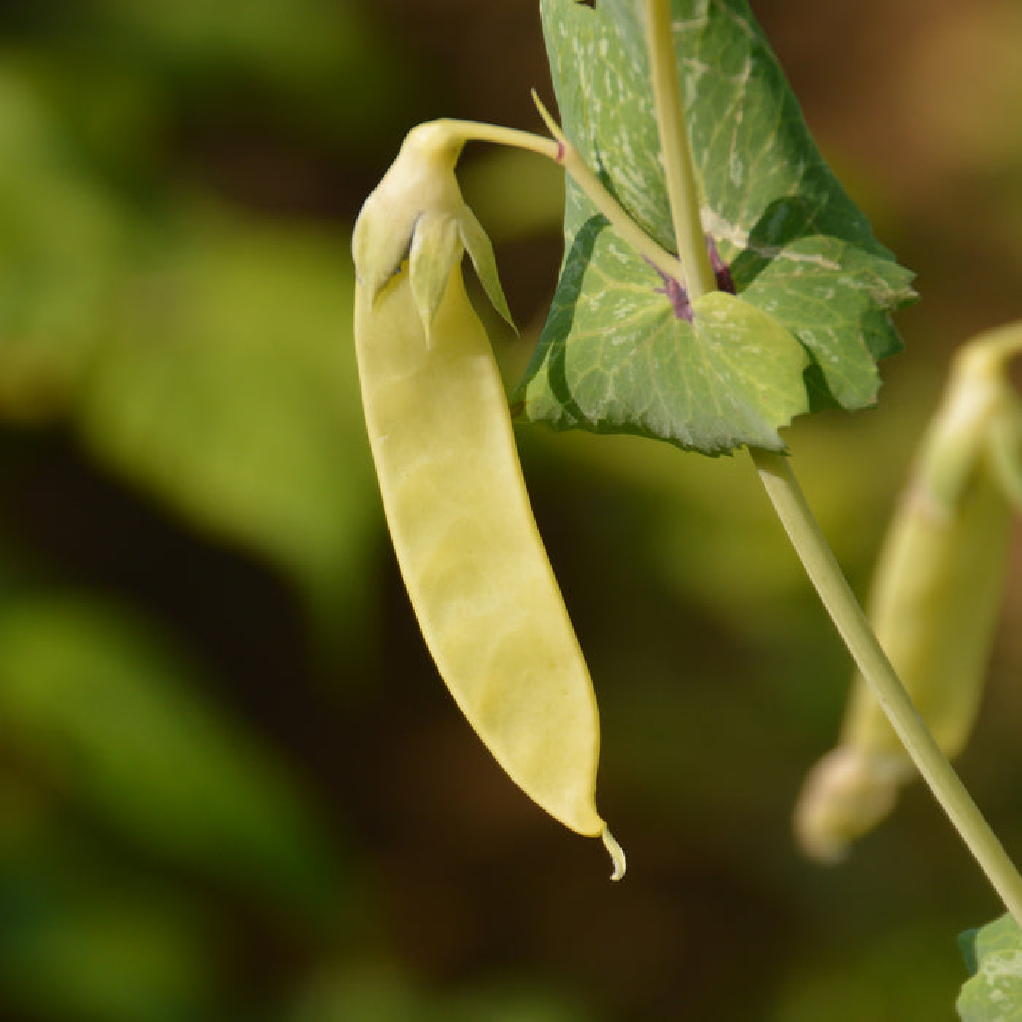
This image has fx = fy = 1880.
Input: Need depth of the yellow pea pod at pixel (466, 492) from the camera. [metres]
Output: 0.197 metres
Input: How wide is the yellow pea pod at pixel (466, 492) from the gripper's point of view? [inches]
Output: 0.6 inches
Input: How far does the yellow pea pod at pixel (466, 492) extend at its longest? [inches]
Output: 3.1 inches
